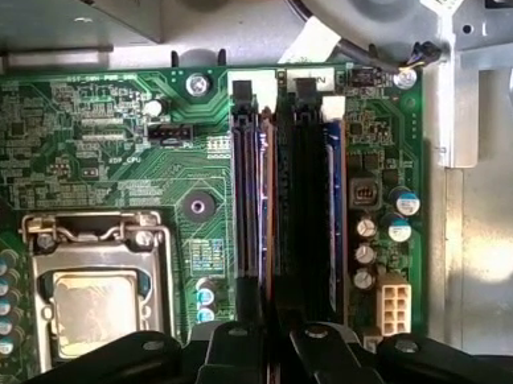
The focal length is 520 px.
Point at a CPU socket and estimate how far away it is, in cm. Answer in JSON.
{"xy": [99, 263], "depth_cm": 18.6}
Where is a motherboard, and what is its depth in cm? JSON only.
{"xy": [3, 223], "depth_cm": 19.0}
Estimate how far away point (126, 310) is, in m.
0.19
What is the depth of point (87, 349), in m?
0.19
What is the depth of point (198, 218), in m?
0.19
